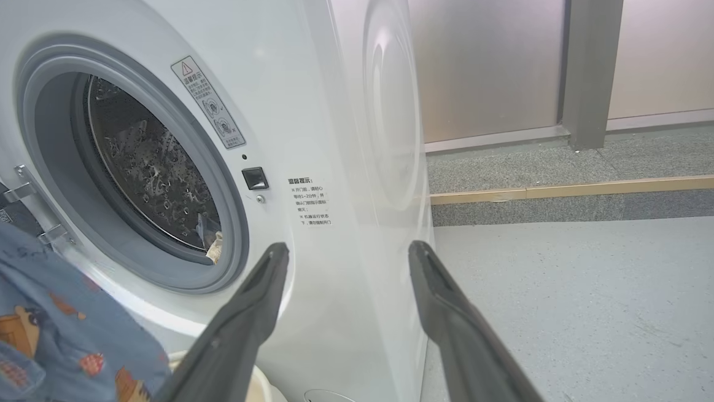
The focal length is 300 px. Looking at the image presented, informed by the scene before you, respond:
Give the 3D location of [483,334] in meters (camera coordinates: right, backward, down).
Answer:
(0.030, -0.070, 0.031)

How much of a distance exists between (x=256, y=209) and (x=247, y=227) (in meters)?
0.033

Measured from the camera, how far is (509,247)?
82.2 cm

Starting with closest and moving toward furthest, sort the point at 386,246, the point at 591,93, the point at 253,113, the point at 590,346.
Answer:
the point at 253,113, the point at 386,246, the point at 590,346, the point at 591,93

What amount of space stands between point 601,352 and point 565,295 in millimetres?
139

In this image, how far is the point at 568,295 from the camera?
2.137 feet

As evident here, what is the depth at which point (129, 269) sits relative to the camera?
455mm

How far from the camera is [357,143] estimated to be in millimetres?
270

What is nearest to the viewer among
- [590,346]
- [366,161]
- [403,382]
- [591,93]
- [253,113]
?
[253,113]

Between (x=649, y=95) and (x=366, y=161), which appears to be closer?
(x=366, y=161)

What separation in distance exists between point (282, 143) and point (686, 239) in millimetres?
982

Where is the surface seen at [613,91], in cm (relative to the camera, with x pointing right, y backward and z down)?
(81.0, -94.8, -34.5)

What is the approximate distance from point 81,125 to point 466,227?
0.916 meters

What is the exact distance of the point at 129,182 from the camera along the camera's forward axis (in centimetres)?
49.5

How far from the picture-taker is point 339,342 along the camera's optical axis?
35.4cm

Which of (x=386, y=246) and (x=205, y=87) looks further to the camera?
(x=386, y=246)

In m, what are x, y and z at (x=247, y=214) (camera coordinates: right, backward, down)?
(-0.118, -0.322, 0.014)

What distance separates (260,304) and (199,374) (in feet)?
0.074

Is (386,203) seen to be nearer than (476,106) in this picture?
Yes

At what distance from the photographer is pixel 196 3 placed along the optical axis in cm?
20.6

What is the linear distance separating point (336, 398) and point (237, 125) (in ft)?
1.290

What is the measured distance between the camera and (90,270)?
0.475 meters

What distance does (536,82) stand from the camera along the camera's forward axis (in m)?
0.993
